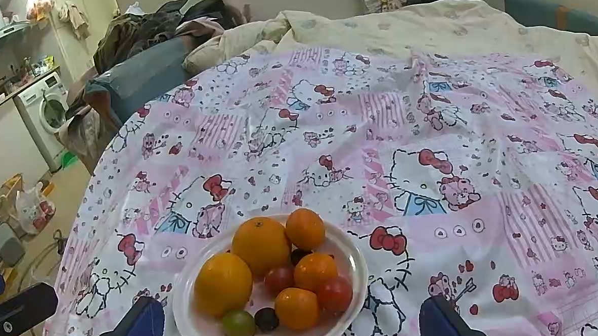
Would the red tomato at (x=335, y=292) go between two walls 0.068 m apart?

yes

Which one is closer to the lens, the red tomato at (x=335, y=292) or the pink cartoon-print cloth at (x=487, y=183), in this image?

The red tomato is nearer the lens.

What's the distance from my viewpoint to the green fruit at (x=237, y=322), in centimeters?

Close to 27.4 cm.

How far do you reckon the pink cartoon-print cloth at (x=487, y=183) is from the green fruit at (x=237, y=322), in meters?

I'd say 0.322 m.

